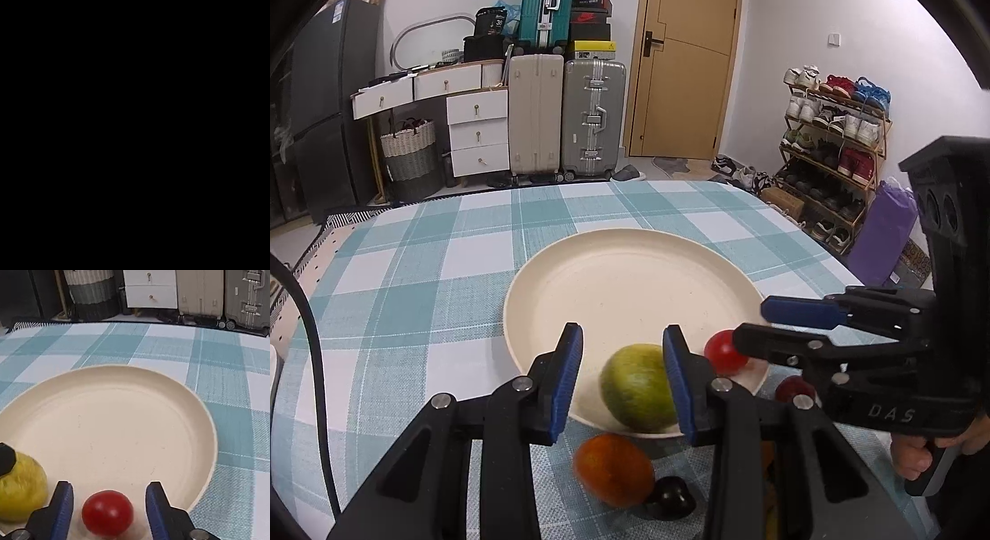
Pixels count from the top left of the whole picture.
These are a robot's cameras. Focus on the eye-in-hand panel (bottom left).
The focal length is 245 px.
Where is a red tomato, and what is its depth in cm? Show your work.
Pixel: (108, 513)
Edges: (89, 532), (126, 495)
Span in the image = sqrt((126 - 89)**2 + (532 - 495)**2) = 52 px
Actual span ~ 3.1 cm
Distance from the camera = focal length * actual span / span in the image = 245 * 3.1 / 52 = 14.6 cm
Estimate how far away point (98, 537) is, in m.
0.150
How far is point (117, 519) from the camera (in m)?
0.133
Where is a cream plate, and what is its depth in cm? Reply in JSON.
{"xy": [110, 410], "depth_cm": 23.8}
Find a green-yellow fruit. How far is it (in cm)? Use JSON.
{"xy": [16, 493], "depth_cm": 13.8}
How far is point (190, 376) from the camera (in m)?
0.269
